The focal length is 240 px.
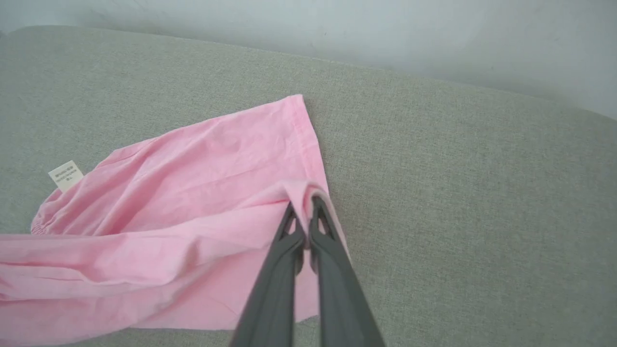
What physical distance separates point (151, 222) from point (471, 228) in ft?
1.035

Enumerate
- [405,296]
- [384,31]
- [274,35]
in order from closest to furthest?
[405,296]
[384,31]
[274,35]

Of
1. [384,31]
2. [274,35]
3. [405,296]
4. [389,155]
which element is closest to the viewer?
[405,296]

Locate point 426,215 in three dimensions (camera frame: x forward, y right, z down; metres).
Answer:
(0.235, 0.119, 0.043)

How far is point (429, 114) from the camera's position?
280 mm

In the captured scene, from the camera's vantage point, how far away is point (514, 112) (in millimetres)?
276

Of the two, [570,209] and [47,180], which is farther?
[47,180]

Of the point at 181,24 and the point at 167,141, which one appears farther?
the point at 181,24

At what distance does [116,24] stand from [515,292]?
839 mm

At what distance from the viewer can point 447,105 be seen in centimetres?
28.4

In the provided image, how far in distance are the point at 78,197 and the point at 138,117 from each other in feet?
0.409

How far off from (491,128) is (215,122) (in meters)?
0.323

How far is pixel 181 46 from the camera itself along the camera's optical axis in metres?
0.364

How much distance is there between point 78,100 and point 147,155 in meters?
0.198

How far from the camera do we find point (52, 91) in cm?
35.2

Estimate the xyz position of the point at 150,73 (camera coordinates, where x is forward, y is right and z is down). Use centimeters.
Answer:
(34.3, -23.3, -14.6)

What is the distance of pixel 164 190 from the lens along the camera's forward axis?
0.802 feet

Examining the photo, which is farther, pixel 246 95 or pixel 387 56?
pixel 387 56

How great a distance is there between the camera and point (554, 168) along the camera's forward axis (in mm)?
244

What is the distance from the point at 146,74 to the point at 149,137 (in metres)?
0.118

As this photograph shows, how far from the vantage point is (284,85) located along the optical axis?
314 mm

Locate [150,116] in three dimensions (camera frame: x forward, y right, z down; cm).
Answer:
(31.0, -20.9, -7.3)

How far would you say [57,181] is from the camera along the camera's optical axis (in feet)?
0.929
